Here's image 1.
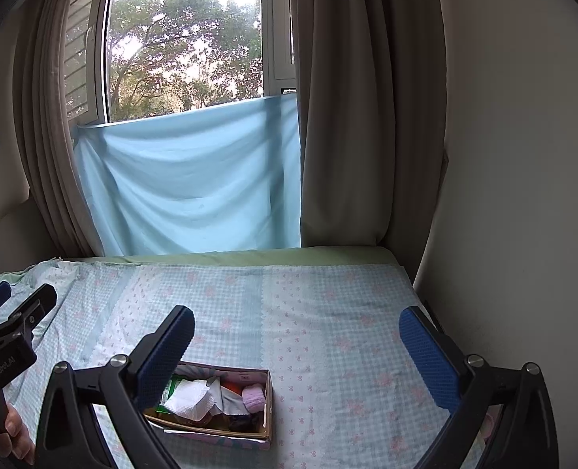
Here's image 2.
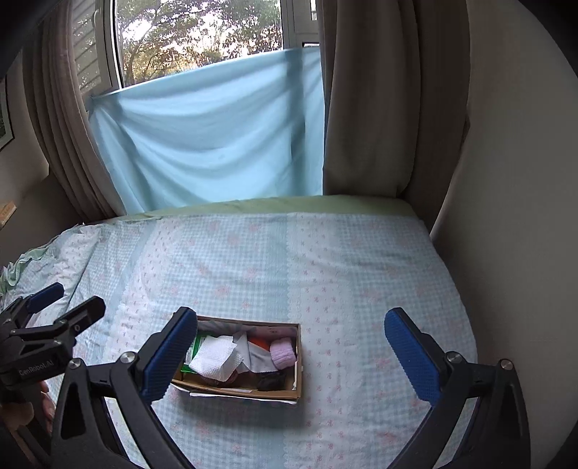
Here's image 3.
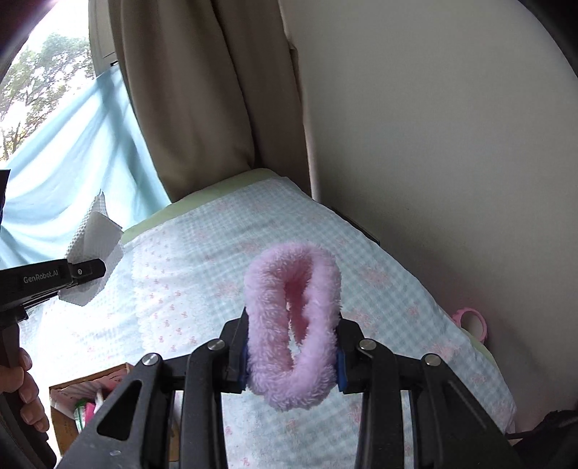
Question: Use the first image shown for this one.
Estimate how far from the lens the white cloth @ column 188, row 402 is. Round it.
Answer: I'd estimate 41 centimeters.

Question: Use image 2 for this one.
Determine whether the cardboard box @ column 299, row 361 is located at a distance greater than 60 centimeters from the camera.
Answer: no

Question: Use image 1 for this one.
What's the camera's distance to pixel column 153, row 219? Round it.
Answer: I'd say 118 centimeters.

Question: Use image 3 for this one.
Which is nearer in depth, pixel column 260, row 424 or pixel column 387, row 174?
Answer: It looks like pixel column 260, row 424 is nearer.

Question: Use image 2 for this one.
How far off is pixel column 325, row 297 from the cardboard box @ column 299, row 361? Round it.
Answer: My estimate is 23 centimeters.

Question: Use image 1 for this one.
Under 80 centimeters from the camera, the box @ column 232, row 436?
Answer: yes

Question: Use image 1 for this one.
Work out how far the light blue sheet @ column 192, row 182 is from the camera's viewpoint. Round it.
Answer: It's roughly 109 centimeters from the lens.

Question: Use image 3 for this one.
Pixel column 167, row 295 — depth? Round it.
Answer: Depth: 44 centimeters.

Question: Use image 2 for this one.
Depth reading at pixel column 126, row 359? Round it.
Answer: Close to 6 centimeters.

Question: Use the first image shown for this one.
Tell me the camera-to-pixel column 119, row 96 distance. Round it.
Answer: I'd estimate 86 centimeters.

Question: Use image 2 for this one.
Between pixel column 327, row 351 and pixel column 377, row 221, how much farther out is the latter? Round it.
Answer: Pixel column 377, row 221 is 28 centimeters farther back.

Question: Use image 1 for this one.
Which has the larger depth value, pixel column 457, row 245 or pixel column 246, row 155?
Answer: I'd go with pixel column 246, row 155.

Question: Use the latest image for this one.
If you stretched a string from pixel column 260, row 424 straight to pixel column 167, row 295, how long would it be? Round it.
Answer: They're about 33 centimeters apart.

